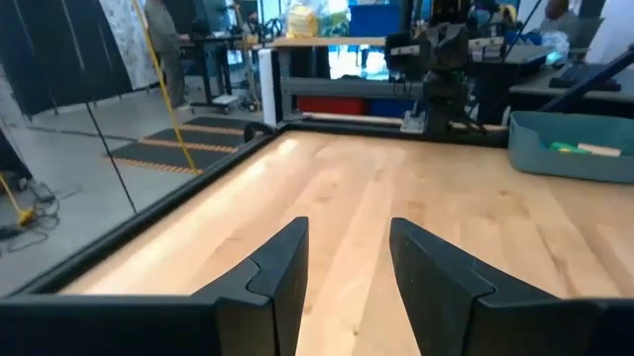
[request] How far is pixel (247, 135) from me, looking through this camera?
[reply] 78.4cm
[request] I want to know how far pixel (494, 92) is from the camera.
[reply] 101.2cm
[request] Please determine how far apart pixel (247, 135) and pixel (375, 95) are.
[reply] 176.7cm
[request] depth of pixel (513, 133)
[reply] 58.6cm
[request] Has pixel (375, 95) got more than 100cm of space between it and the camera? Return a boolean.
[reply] True
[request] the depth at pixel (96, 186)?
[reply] 255.3cm
